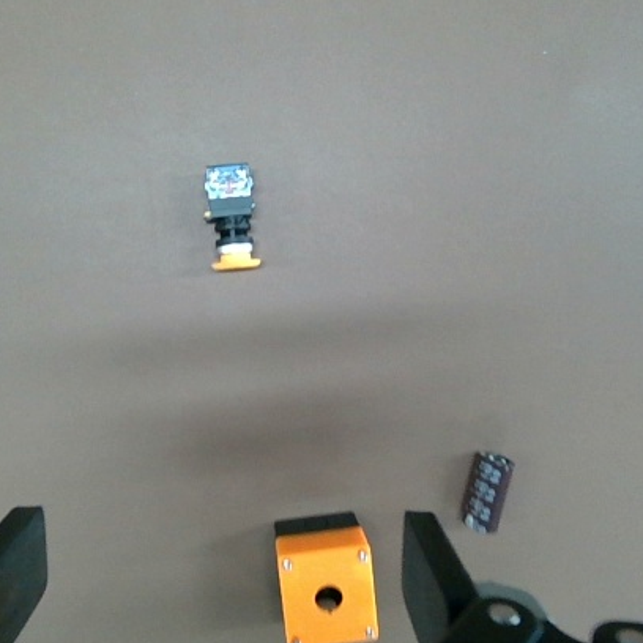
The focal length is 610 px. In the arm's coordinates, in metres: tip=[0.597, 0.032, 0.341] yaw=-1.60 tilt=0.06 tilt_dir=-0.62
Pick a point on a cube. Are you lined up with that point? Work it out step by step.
Cube: at (325, 582)
Where the gripper would land: (239, 350)
Error right in the picture ≈ 0.063 m
Error up in the picture ≈ -0.174 m
Picture right, in the arm's axes = (cos(yaw), sin(yaw)) = (cos(-1.60), sin(-1.60)) = (-0.029, -1.000)
Picture up, in the arm's axes = (-sin(yaw), cos(yaw)) = (1.000, -0.029)
Move = error right × picture right + error up × picture up = 0.063 × (-0.029, -1.000) + (-0.174) × (1.000, -0.029) = (-0.176, -0.058) m
Target = tip + move = (0.597, 0.032) + (-0.176, -0.058) = (0.421, -0.026) m
Length of the move = √((-0.176)² + (-0.058)²) = 0.185 m
Lined up (within 0.02 m)? 0.185 ≥ 0.02, so no
